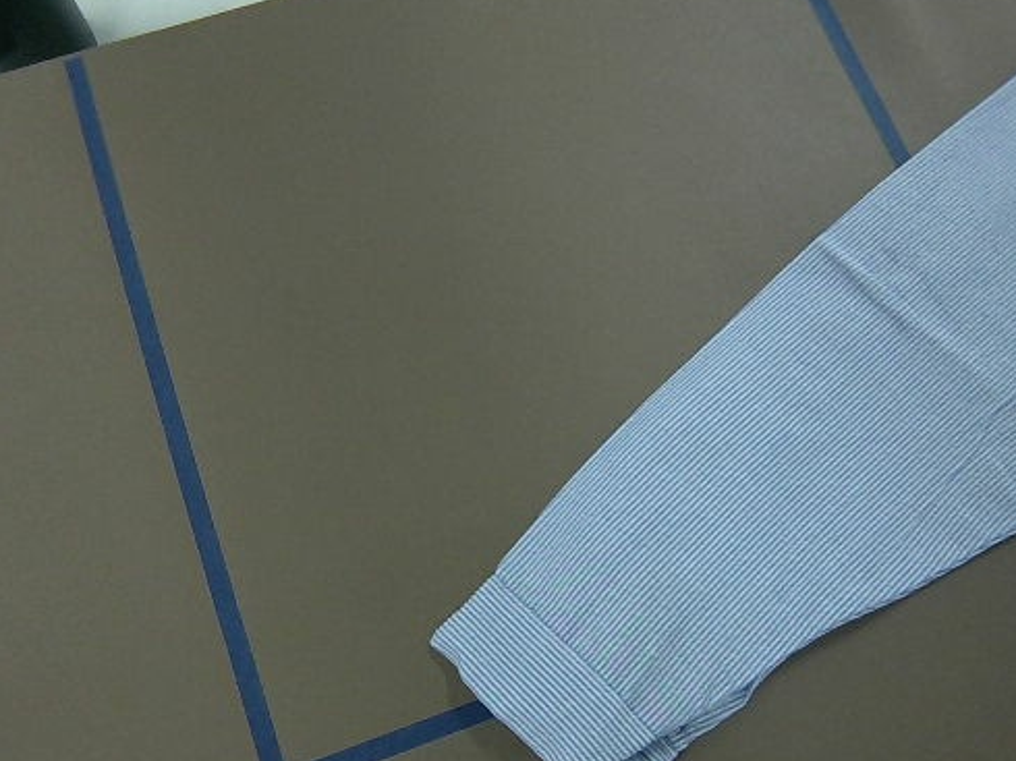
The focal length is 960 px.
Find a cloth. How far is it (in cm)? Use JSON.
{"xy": [988, 336], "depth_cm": 49.0}
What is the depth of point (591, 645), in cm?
44.0
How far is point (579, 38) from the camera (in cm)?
52.9
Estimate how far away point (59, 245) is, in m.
0.488
